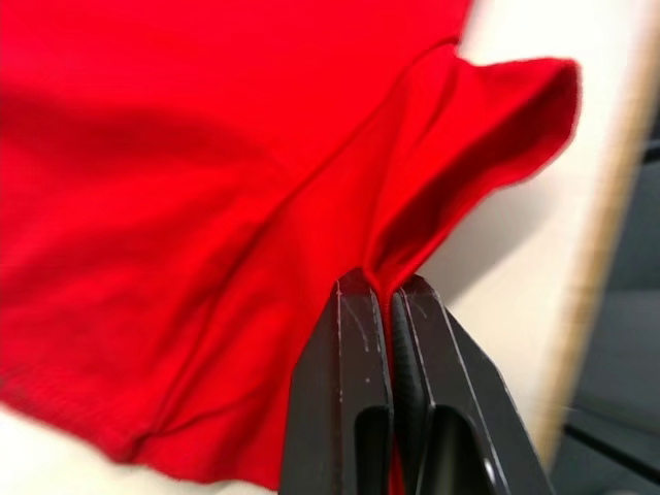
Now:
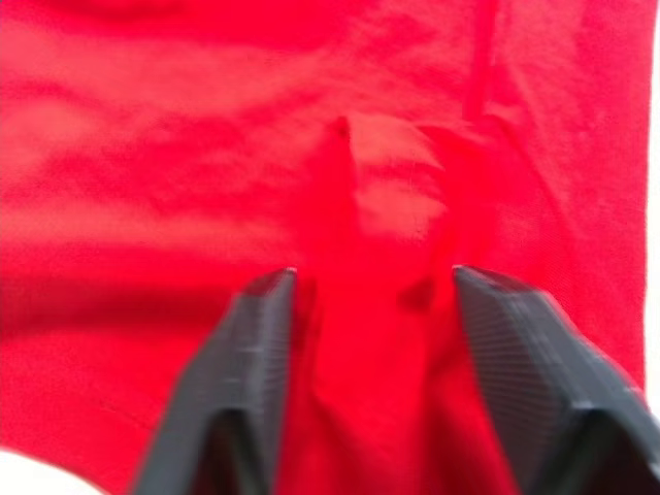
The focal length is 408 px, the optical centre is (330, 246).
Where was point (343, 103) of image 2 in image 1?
out of view
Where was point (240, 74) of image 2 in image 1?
out of view
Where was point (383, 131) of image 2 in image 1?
out of view
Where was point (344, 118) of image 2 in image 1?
out of view
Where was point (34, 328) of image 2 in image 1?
out of view
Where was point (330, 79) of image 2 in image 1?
out of view
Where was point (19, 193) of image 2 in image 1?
out of view
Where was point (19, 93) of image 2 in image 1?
out of view
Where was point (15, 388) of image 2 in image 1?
out of view
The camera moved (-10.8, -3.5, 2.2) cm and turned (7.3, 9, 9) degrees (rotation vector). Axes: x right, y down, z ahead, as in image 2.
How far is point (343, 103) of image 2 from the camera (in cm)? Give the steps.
Same point in image 1: out of view, so can't triangulate
Depth ≈ 11.7 cm
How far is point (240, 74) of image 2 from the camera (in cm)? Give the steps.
Same point in image 1: out of view, so can't triangulate
Depth ≈ 12.0 cm
